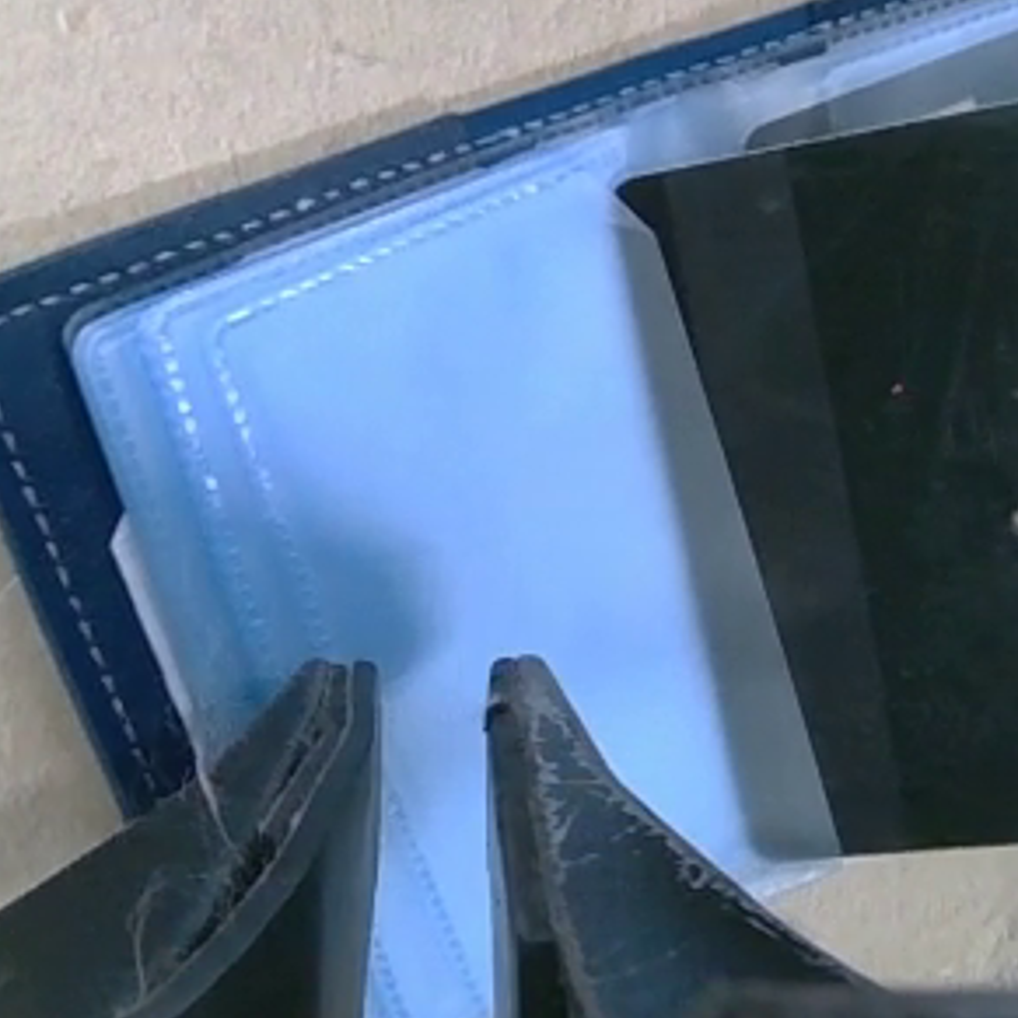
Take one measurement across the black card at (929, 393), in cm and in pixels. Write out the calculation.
Physical span ≈ 8.2 cm
Endpoints: (882, 131), (1011, 840)
Apparent span = √((1011 − 882)² + (840 − 131)²) = 721 px
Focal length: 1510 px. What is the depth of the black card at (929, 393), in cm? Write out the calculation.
Depth = focal length × physical span / apparent span = 1510 × 8.2 / 721 = 17.2 cm
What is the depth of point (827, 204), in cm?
15.7
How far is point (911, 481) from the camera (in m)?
0.163
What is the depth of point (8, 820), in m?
0.157
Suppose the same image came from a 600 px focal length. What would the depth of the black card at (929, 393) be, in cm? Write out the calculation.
Depth = focal length × physical span / apparent span = 600 × 8.2 / 721 = 6.8 cm
